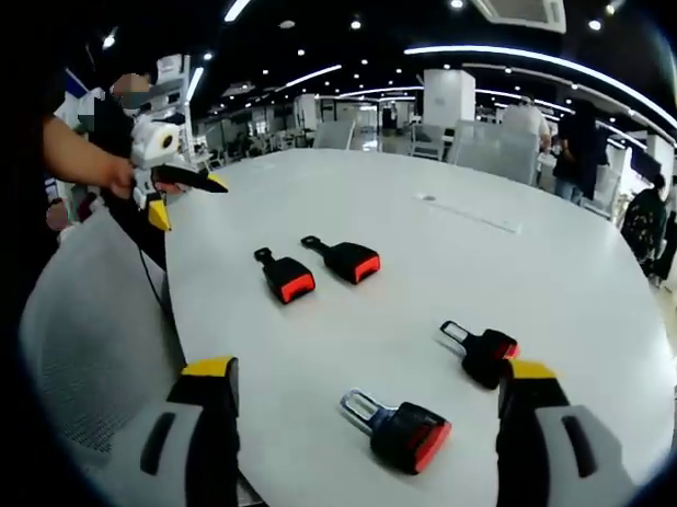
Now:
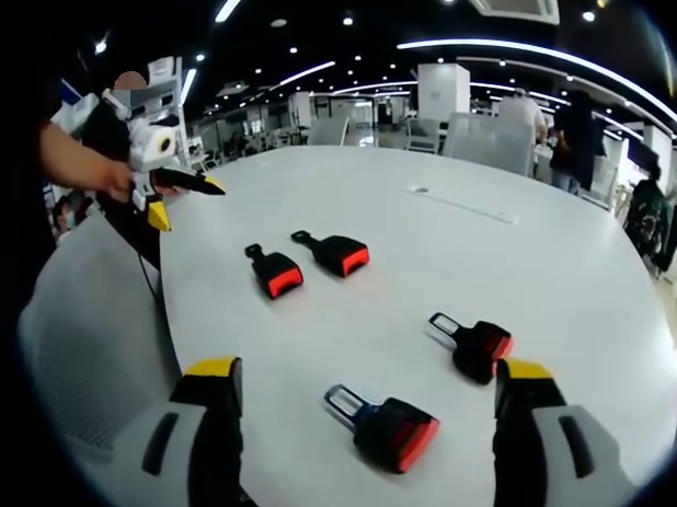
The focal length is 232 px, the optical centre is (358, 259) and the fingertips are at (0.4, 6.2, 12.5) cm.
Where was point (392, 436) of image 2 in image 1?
[407, 439]
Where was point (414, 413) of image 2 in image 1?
[428, 416]
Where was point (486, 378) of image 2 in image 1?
[494, 383]
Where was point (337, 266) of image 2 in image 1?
[349, 273]
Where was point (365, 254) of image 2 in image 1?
[376, 262]
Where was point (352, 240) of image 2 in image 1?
[363, 247]
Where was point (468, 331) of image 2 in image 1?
[477, 338]
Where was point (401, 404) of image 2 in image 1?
[415, 408]
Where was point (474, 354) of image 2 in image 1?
[483, 360]
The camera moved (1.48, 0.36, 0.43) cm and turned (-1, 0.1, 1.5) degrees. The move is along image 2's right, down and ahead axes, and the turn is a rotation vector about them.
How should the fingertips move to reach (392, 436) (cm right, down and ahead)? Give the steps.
Same point in image 1: (407, 439)
Lens distortion: too large to triangulate
Depth by eye ≈ 12.0 cm
Right of the camera ≈ 2.2 cm
Down from the camera ≈ 11.8 cm
Offset = (right, down, depth) - fingertips = (2.2, 11.8, 12.0) - (0.4, 6.2, 12.5) = (1.8, 5.6, -0.5) cm
Between the fingers? no
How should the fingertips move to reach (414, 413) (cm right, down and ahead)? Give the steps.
Same point in image 1: (428, 416)
Lens distortion: too large to triangulate
Depth by eye ≈ 13.3 cm
Right of the camera ≈ 3.9 cm
Down from the camera ≈ 10.7 cm
Offset = (right, down, depth) - fingertips = (3.9, 10.7, 13.3) - (0.4, 6.2, 12.5) = (3.5, 4.5, 0.8) cm
Between the fingers? no
